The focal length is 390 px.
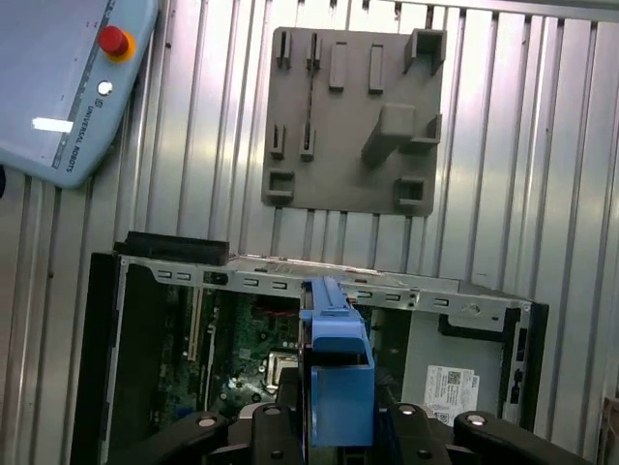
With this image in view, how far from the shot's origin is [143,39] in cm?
43.3

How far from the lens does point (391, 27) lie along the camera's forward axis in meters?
0.468

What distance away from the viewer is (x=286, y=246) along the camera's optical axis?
1.536ft

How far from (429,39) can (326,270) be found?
0.945 feet

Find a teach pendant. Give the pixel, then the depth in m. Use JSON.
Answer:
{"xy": [68, 88], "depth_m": 0.439}

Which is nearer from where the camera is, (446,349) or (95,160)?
(446,349)

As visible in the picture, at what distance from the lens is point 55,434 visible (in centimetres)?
48.3

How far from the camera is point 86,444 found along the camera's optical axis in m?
0.301

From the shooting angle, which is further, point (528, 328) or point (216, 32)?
point (216, 32)

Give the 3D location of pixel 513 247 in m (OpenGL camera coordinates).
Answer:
(0.250, -0.011, -0.464)

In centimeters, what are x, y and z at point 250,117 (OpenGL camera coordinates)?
(-7.0, 14.8, -47.2)

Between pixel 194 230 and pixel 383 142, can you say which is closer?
pixel 383 142

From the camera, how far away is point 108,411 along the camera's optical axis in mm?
307

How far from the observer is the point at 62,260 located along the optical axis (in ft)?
1.578

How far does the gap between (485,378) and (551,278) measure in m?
0.225

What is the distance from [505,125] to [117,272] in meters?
0.456

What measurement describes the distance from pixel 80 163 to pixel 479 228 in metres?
0.476

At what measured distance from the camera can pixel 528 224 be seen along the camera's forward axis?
0.463 m
